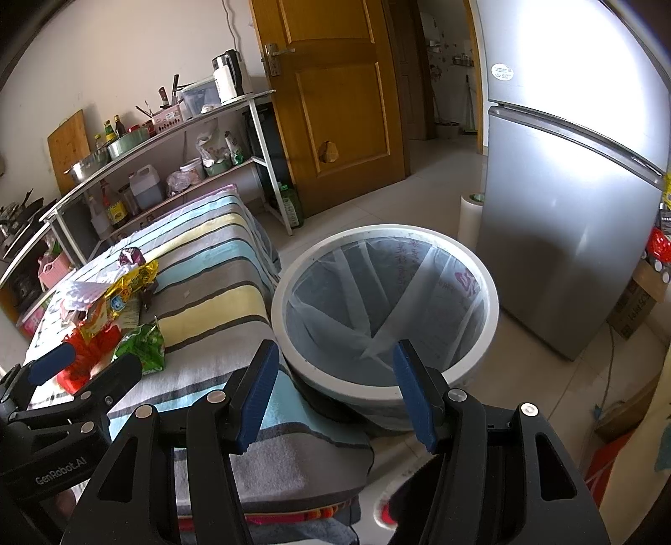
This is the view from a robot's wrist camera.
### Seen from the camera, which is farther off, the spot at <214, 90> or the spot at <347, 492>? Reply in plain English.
Looks like the spot at <214, 90>.

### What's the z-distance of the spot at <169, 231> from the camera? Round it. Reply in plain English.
Depth: 16 inches.

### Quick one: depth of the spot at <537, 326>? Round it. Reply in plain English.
23 inches or so.

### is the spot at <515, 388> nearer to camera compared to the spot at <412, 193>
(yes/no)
Yes.

